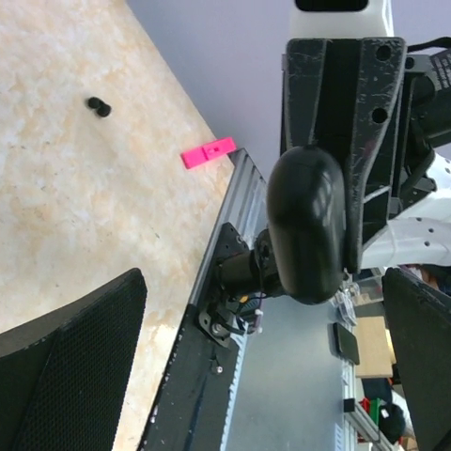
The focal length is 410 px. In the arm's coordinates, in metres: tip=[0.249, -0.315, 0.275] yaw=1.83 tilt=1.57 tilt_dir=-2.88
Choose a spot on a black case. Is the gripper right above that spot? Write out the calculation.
Black case: at (305, 226)
Spot straight below the gripper: (265, 278)
Error right in the picture ≈ -0.013 m (measured parallel to the ground, though from here the point appears right of the landing spot)
Error up in the picture ≈ 0.005 m
Picture right, in the arm's axes = (cos(yaw), sin(yaw)) = (cos(1.83), sin(1.83)) = (-0.256, 0.967)
Picture up, in the arm's axes = (-sin(yaw), cos(yaw)) = (-0.967, -0.256)
Move = error right × picture right + error up × picture up = -0.013 × (-0.256, 0.967) + 0.005 × (-0.967, -0.256) = (-0.002, -0.014) m
Target = tip + move = (0.249, -0.315) + (-0.002, -0.014) = (0.247, -0.329) m
Length of the move = √((-0.002)² + (-0.014)²) = 0.014 m
Lined up (within 0.02 m)? 0.014 < 0.02, so yes
